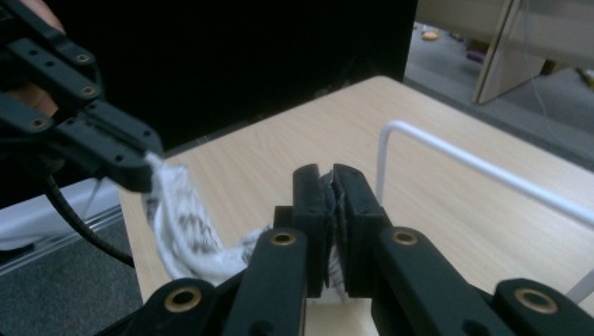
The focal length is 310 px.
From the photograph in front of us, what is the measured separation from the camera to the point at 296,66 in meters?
1.36

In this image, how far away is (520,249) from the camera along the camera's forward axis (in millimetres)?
354

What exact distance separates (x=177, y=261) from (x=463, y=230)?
36.7 cm

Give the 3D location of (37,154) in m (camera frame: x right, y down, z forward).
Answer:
(-0.111, -0.006, 0.130)

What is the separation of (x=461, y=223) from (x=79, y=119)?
1.344ft

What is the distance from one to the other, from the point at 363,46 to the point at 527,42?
2.395 feet

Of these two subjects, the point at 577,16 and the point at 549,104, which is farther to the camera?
the point at 549,104

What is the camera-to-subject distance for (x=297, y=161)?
502 mm

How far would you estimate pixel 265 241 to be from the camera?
6.8 centimetres

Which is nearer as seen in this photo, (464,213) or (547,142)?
(464,213)

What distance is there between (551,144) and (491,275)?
140.8cm

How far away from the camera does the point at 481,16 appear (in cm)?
149.6

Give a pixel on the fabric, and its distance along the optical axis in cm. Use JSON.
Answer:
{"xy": [184, 224], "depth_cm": 13.0}

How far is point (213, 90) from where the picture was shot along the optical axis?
47.09 inches

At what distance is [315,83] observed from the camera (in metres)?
1.49

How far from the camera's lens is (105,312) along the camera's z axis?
971 mm

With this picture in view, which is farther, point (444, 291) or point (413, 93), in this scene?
point (413, 93)

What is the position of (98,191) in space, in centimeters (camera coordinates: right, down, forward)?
(-86.1, 10.2, 131.8)
